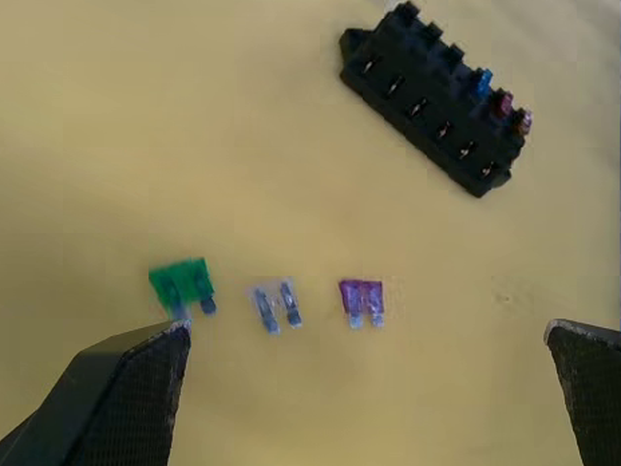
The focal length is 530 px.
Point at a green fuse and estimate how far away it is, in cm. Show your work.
Position in the image: (184, 287)
Edge pixels: (175, 261), (190, 317)
Size in the image = √((190 − 175)² + (317 − 261)²) = 58 px
Actual size ≈ 1.8 cm
Depth = focal length × actual size ÷ size in the image = 530 × 1.8 ÷ 58 = 16.4 cm
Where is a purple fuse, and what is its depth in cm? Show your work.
Position in the image: (355, 299)
Edge pixels: (360, 280), (363, 324)
Size in the image = √((363 − 360)² + (324 − 280)²) = 44 px
Actual size ≈ 1.7 cm
Depth = focal length × actual size ÷ size in the image = 530 × 1.7 ÷ 44 = 20.5 cm
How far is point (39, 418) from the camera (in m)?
0.062
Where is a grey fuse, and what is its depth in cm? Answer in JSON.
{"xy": [275, 304], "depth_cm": 18.5}
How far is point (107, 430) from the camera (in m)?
0.065
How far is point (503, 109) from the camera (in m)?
0.252
